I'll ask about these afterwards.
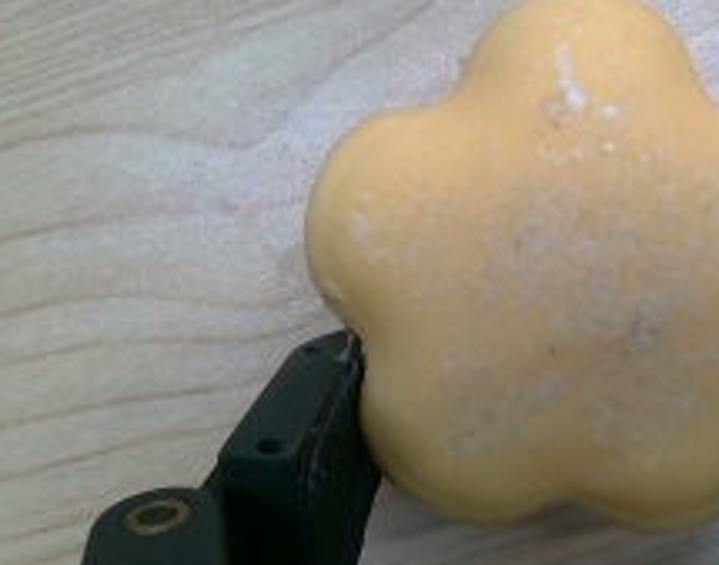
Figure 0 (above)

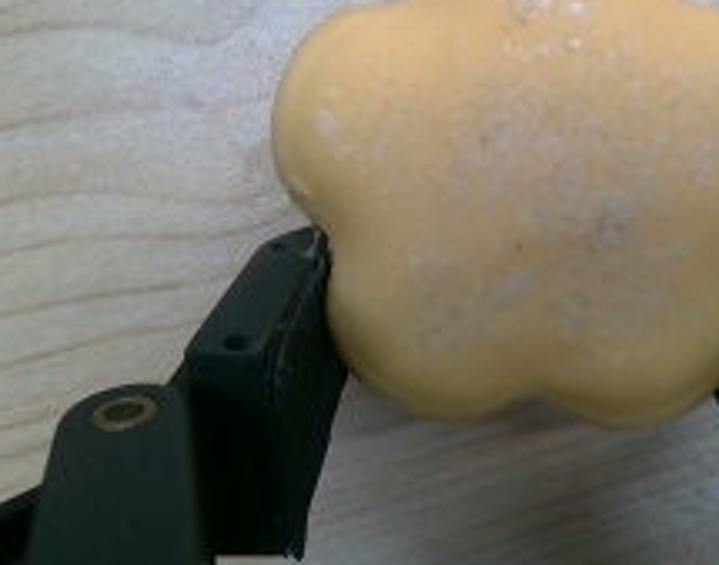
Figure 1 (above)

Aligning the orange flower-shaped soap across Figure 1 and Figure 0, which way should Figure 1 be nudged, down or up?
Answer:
Down.
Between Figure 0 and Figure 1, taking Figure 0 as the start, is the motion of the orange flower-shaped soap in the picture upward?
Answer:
Yes.
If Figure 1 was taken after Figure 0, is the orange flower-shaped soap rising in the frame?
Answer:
Yes.
